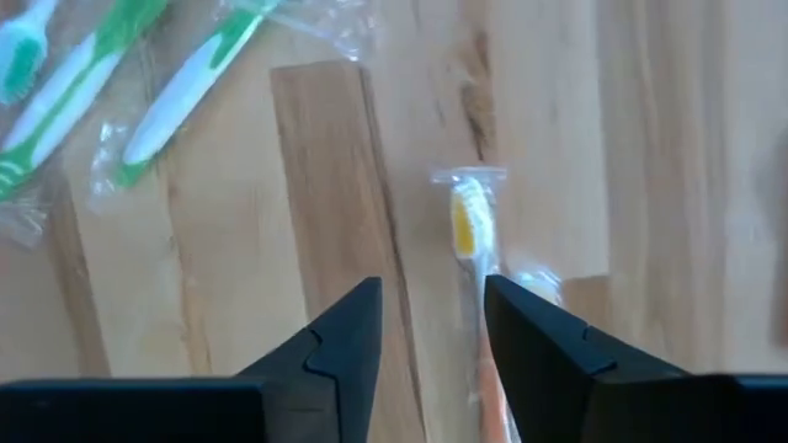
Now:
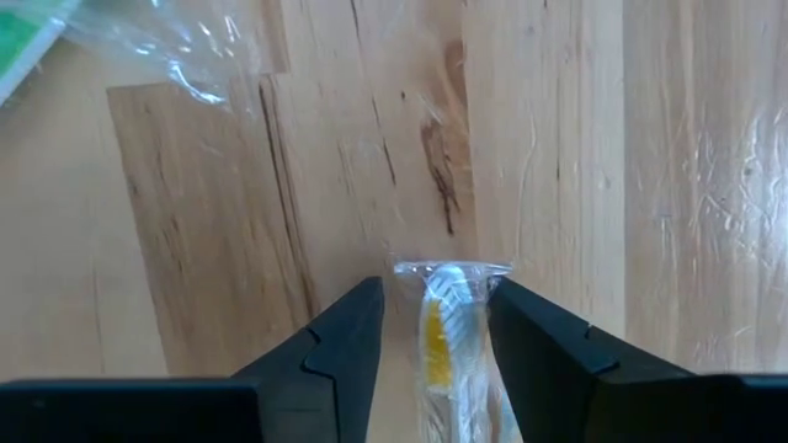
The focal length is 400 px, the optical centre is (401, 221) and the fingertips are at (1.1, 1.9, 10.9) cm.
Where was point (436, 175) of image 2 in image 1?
[470, 118]
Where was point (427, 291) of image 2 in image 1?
[456, 189]
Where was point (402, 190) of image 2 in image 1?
[447, 129]
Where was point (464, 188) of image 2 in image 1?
[489, 127]
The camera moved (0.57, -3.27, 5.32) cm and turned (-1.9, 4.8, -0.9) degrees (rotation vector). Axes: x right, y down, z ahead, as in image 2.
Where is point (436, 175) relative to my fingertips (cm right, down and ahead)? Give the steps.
In image 1: (470, 118)
Lens distortion: small
Corrected for the turn = (470, 118) rotated by (1.9, -4.8, 0.9) degrees = (438, 106)
Disparity in y = 106 - 175 = -69 px
Pixels from centre = 106 - 221 = -115 px
Depth = (focal length * move down - pixels from centre * move ahead) / disparity = (400 * (-3.27) - (-115) * 5.32) / (-69) = (-1308 - (-611.8)) / (-69) = -696.2 / (-69) = 10.1 cm
Right of the camera = (x - centre x) * depth / focal length = (436 - 401) * 10.1 / 400 = 0.9 cm
Down from the camera = (y - centre y) * depth / focal length = (175 - 221) * 10.1 / 400 = -1.2 cm
Offset = (right, down, depth) - fingertips = (0.9, -1.2, 10.1) - (1.1, 1.9, 10.9) = (-0.2, -3.1, -0.8) cm
If I closed now, would that point be between the fingertips? no
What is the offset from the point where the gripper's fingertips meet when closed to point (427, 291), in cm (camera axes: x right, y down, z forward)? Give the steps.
In image 1: (456, 189)
Lens distortion: small
Corrected for the turn = (456, 189) rotated by (1.9, -4.8, 0.9) degrees = (423, 177)
Disparity in y = 177 - 291 = -114 px
Pixels from centre = 177 - 221 = -44 px
Depth = (focal length * move down - pixels from centre * move ahead) / disparity = (400 * (-3.27) - (-44) * 5.32) / (-114) = (-1308 - (-234.08)) / (-114) = -1073.92 / (-114) = 9.4 cm
Right of the camera = (x - centre x) * depth / focal length = (427 - 401) * 9.4 / 400 = 0.6 cm
Down from the camera = (y - centre y) * depth / focal length = (291 - 221) * 9.4 / 400 = 1.6 cm
Offset = (right, down, depth) - fingertips = (0.6, 1.6, 9.4) - (1.1, 1.9, 10.9) = (-0.5, -0.3, -1.5) cm
If I closed now, would that point be between the fingertips? yes
